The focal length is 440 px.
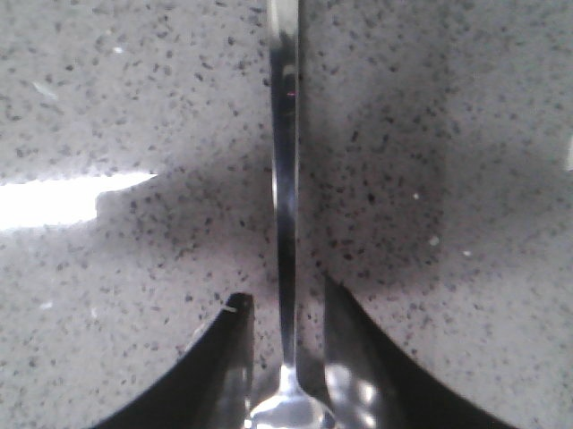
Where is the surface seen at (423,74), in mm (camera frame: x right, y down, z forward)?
(41, -38, 131)

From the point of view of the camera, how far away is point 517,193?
0.477 feet

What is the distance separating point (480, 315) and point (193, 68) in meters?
0.127

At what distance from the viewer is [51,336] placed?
142 mm

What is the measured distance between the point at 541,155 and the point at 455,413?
108mm

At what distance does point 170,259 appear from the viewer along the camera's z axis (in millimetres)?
139

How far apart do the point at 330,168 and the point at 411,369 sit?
0.236 ft

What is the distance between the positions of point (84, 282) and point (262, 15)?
3.78 inches

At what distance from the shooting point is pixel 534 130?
0.140 m

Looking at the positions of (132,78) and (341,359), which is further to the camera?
(132,78)

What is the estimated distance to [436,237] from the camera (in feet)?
0.482

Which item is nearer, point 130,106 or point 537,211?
point 130,106

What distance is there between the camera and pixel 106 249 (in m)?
0.136

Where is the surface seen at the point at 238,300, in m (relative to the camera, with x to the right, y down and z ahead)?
(-0.011, 0.023, 0.106)

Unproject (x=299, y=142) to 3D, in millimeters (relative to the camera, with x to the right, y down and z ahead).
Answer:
(5, -19, 133)

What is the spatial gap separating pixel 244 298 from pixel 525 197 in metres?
0.100

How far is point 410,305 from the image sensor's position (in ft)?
0.502

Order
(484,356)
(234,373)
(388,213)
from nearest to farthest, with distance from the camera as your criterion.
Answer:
(234,373), (388,213), (484,356)

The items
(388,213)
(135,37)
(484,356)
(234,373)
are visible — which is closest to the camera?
(234,373)

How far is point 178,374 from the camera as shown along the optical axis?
0.250ft

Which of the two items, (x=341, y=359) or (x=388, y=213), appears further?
(x=388, y=213)

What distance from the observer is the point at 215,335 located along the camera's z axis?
0.293 feet
